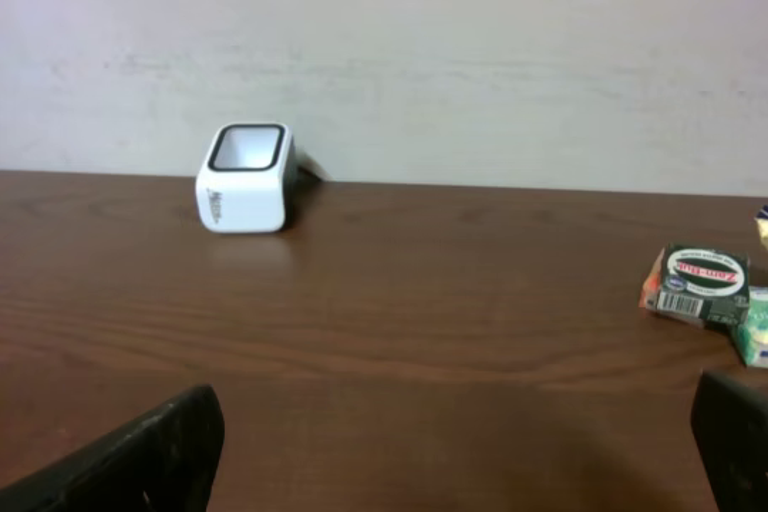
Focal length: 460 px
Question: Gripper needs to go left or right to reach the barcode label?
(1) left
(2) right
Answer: (2)

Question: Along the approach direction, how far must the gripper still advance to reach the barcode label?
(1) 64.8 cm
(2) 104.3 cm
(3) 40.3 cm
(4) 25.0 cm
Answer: (4)

